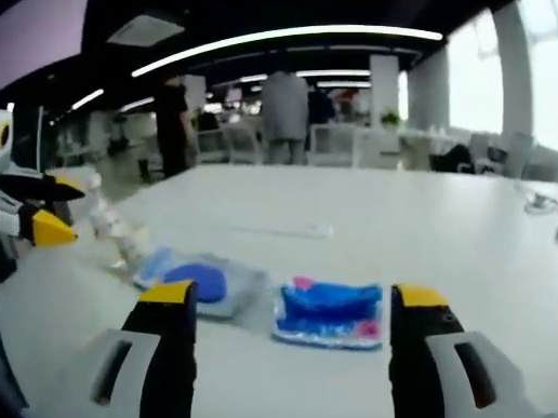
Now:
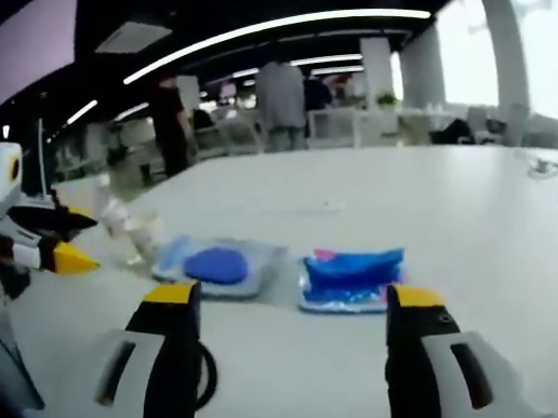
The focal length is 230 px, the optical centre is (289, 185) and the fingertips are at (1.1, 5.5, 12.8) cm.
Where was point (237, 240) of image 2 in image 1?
[219, 258]
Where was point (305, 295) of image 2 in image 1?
[279, 324]
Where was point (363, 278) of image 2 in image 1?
[339, 312]
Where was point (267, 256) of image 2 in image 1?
[246, 280]
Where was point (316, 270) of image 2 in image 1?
[292, 300]
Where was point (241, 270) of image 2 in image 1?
[221, 289]
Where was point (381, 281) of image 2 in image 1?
[356, 317]
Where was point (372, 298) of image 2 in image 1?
[347, 333]
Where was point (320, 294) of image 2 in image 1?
[294, 324]
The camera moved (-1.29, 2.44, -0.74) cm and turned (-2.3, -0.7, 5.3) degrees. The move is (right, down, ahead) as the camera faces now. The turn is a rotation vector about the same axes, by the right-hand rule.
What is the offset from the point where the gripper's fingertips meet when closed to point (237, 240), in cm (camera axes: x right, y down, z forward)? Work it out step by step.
Match in image 1: (219, 258)
Lens distortion: too large to triangulate
Estimated depth ≈ 37.4 cm
Right of the camera ≈ -8.9 cm
Down from the camera ≈ 9.3 cm
From the fingertips = (right, down, depth) − fingertips = (-8.9, 9.3, 37.4) − (1.1, 5.5, 12.8) = (-10.0, 3.8, 24.6) cm
Between the fingers? no
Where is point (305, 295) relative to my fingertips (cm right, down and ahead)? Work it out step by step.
Match in image 1: (279, 324)
Lens distortion: too large to triangulate
Estimated depth ≈ 24.5 cm
Right of the camera ≈ 1.8 cm
Down from the camera ≈ 12.8 cm
From the fingertips = (right, down, depth) − fingertips = (1.8, 12.8, 24.5) − (1.1, 5.5, 12.8) = (0.7, 7.3, 11.7) cm
Between the fingers? no
